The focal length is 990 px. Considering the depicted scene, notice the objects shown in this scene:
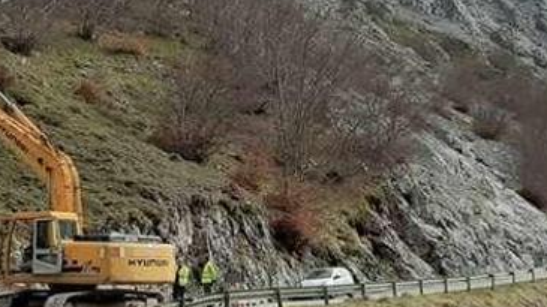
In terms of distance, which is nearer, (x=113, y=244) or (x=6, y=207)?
(x=113, y=244)

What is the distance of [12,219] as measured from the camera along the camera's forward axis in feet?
84.2

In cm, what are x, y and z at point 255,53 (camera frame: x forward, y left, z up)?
(5988, 110, 609)

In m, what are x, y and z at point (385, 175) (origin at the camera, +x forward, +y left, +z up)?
(52.60, -5.89, -1.17)

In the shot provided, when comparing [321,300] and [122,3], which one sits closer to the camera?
[321,300]

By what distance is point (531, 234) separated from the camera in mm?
61530

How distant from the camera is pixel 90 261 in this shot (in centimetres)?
2495

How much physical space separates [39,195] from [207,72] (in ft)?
72.3

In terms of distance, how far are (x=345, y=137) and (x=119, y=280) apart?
95.3 ft

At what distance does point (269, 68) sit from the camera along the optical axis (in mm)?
56455

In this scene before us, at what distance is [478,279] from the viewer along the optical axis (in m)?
43.4

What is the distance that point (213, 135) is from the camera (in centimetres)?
4669

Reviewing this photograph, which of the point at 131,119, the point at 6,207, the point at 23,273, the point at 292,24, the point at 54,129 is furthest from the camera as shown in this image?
the point at 292,24

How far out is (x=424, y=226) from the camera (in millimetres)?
51236

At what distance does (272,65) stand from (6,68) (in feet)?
57.3

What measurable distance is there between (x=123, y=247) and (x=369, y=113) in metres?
32.3

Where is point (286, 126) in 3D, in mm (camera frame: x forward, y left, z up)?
(50403, -668, 1378)

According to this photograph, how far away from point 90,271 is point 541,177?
5406 cm

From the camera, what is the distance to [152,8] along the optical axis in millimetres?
70251

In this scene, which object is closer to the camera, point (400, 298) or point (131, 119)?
point (400, 298)

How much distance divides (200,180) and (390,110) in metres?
19.8

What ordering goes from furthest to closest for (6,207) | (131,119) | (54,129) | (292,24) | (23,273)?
(292,24) > (131,119) > (54,129) > (6,207) > (23,273)

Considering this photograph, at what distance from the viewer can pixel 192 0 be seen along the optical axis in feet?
246
